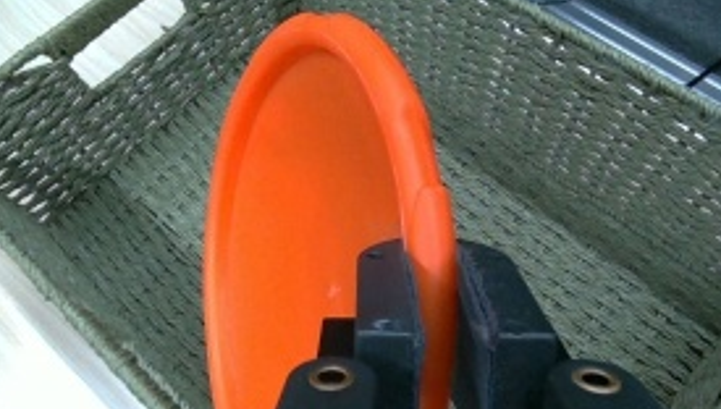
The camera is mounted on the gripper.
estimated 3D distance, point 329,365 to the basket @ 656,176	0.290 metres
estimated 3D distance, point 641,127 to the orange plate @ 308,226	0.193 metres
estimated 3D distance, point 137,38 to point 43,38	0.164 metres
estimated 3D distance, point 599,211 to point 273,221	0.236 metres
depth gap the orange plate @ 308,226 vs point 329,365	0.126 metres
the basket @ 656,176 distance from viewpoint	0.306 metres
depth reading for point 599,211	0.360 metres
